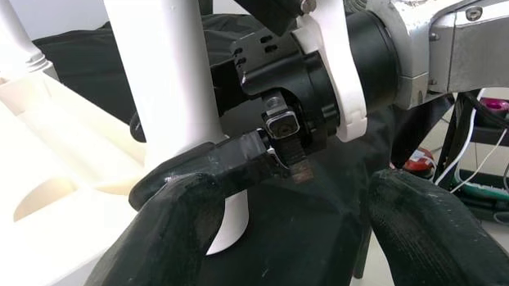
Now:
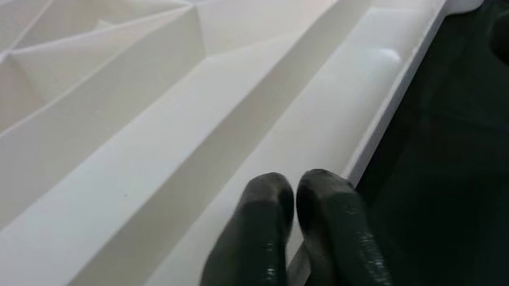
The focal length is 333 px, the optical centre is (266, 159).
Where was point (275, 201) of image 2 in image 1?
on the gripper
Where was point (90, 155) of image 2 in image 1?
out of view
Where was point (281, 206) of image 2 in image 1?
on the gripper
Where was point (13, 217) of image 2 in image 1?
out of view
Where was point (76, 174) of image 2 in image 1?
out of view
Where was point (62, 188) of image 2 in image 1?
out of view
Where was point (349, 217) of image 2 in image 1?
on the gripper
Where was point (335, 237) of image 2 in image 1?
on the gripper
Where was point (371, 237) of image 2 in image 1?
on the gripper
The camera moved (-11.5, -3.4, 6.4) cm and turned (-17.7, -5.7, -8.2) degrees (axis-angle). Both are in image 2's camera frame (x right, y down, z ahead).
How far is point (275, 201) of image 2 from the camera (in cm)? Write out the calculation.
Match in image 1: it moves with the camera, so can't triangulate
Depth: about 7.6 cm
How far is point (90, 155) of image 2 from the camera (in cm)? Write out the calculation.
Match in image 1: out of view, so can't triangulate
Depth: about 14.8 cm
